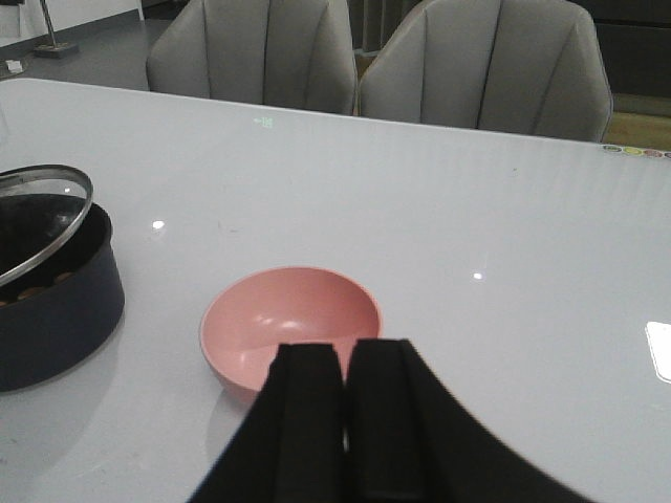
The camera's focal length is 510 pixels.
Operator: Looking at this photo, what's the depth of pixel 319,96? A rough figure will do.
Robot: Roughly 1.12 m.
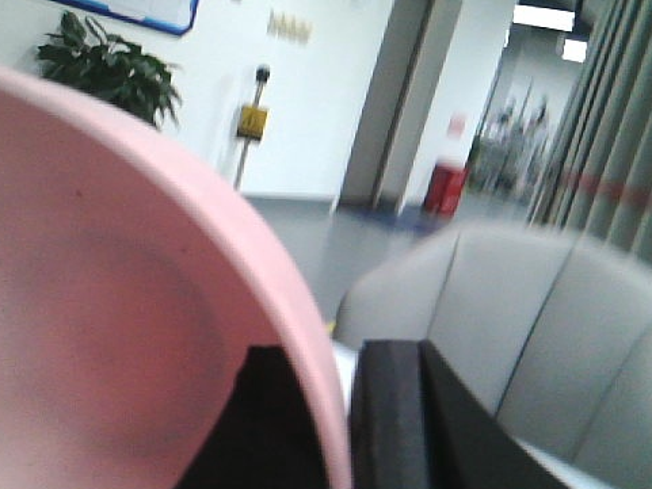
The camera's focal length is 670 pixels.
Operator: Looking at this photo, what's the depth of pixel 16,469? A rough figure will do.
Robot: Roughly 0.15 m.
